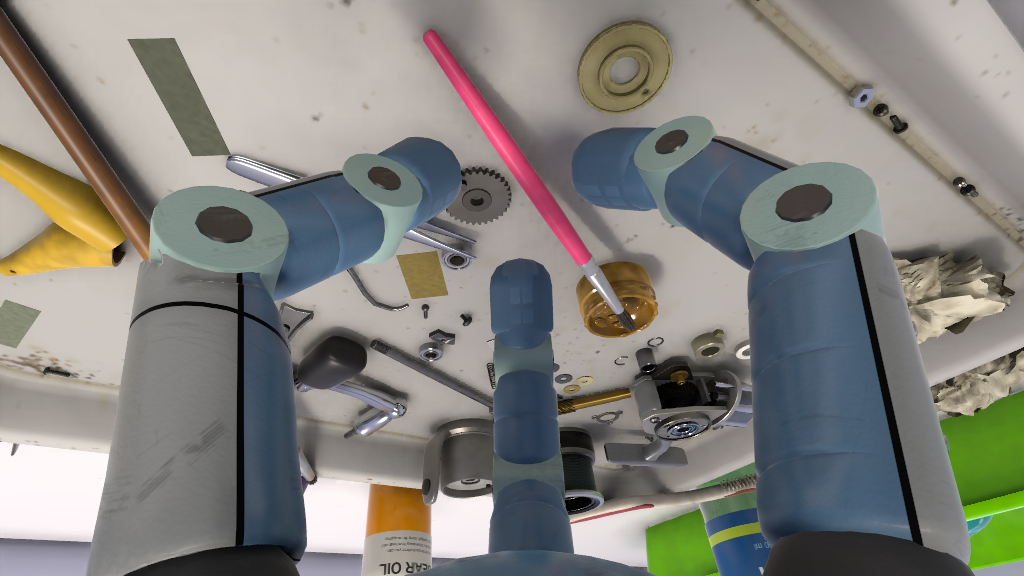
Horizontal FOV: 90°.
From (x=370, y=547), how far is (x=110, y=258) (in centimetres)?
25.3

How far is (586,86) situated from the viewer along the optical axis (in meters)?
0.15

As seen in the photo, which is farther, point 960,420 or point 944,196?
point 960,420

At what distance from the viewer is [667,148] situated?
0.10 m

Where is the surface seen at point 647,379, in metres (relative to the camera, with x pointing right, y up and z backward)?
(0.076, -0.051, -0.289)

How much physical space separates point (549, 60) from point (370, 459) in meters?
0.27

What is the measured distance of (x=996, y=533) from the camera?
56.8 cm

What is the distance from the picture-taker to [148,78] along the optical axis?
14.0 cm

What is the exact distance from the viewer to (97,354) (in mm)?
235

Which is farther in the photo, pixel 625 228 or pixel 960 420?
pixel 960 420

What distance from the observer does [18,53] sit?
0.411ft

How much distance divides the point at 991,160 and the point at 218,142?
0.843 feet

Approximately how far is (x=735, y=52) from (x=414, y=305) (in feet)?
0.50

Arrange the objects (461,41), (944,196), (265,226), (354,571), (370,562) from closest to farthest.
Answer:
(265,226)
(461,41)
(944,196)
(370,562)
(354,571)

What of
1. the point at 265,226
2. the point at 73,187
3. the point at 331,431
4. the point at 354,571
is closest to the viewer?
the point at 265,226

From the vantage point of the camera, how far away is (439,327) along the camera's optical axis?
0.794 ft

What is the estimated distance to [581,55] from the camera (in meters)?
0.15

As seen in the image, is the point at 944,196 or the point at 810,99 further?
the point at 944,196

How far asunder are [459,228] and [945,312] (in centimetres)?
21.8

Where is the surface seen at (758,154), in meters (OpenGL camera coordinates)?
(0.042, 0.023, -0.087)

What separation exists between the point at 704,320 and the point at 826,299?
204 millimetres

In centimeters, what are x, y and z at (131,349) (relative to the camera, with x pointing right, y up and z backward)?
(-4.6, -0.7, -6.2)

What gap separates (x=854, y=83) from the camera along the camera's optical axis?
0.532 ft
